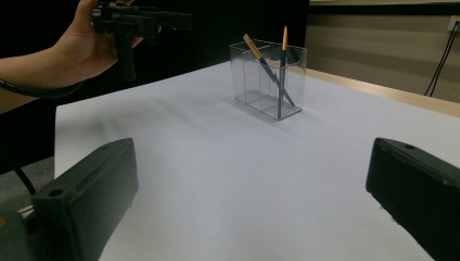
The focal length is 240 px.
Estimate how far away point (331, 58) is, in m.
1.576
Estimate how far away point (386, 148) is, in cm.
8.0
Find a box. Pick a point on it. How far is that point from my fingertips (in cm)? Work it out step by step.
Where the fingertips would meet: pixel (248, 148), depth: about 11.2 cm
Box: pixel (272, 95), depth: about 36.3 cm
Ahead = object depth - fingertip depth = 36.3 - 11.2 = 25.1 cm
Right of the fingertips: about 5.9 cm
Down from the fingertips: about -6.3 cm
Total distance = sqrt(ahead^2 + right^2 + down^2) = sqrt(25.1^2 + 5.9^2 + (-6.3)^2) = 26.5 cm
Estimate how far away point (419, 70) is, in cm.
123.5
